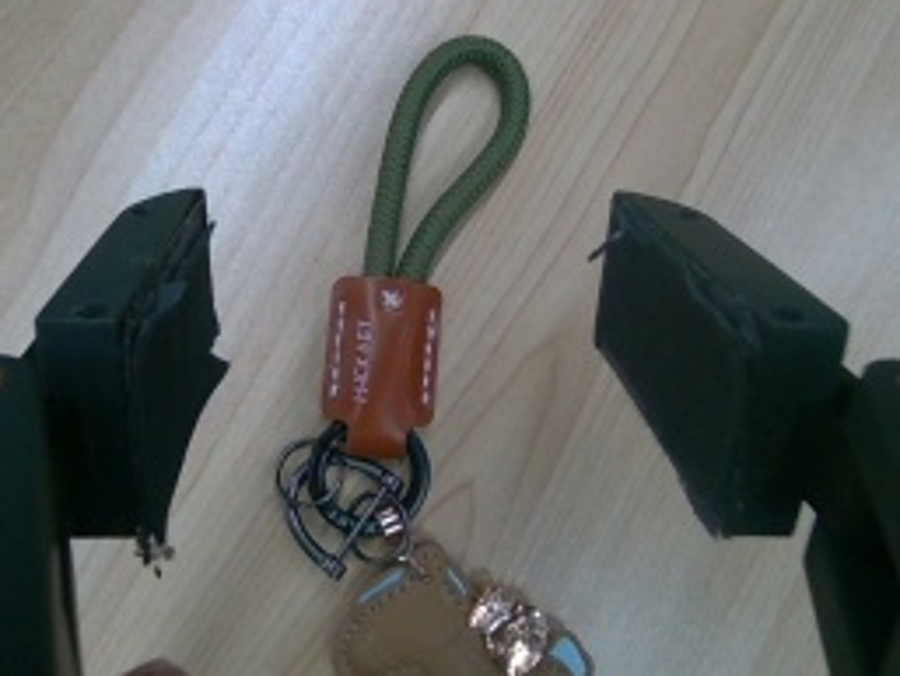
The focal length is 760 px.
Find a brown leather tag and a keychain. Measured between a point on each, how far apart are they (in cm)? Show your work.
Brown leather tag: pixel (379, 394), depth ≈ 16.9 cm
Keychain: pixel (439, 621), depth ≈ 16.9 cm
Difference in the image plane ≈ 5.3 cm
Depth difference = 16.9 − 16.9 = 0.0 cm
Total distance = √(difference in the image plane² + depth difference²) = √(5.3² + 0.0²) = 5.3 cm
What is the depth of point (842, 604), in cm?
6.6
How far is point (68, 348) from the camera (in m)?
0.075
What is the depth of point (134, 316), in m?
0.079
